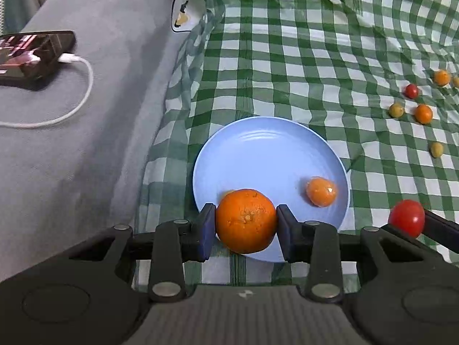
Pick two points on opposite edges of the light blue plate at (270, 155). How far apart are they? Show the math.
Real span ≈ 19.4 cm
Edge pixels: (197, 158), (346, 178)
Span in the image = √((346 − 197)² + (178 − 158)²) = 150 px
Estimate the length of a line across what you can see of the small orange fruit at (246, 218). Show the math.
Real span ≈ 3.3 cm
Edge pixels: (246, 189), (246, 253)
Span in the image = 253 − 189 = 64 px
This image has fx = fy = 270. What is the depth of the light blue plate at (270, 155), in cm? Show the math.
Depth = focal length × real span ÷ span in the image = 270 × 19.4 ÷ 150 = 34.9 cm
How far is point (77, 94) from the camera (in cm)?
21.5
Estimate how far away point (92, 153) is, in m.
0.24
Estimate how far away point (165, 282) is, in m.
0.06
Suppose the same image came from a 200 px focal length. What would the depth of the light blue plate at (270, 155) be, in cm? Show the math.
Depth = focal length × real span ÷ span in the image = 200 × 19.4 ÷ 150 = 25.9 cm
